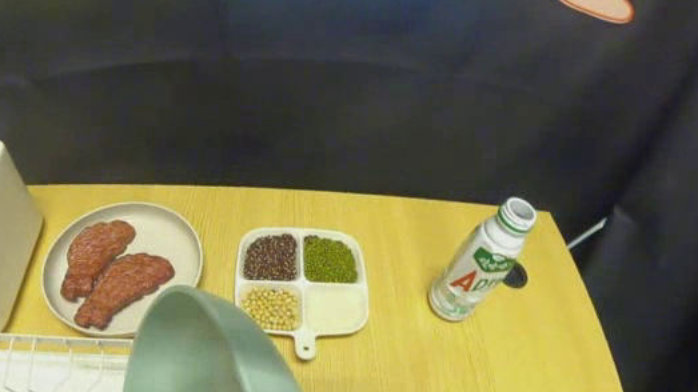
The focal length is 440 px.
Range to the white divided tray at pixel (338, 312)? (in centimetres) 49 centimetres
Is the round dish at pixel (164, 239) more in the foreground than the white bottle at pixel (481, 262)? nope
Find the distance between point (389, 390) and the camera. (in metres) 0.43 metres
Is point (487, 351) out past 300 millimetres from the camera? yep
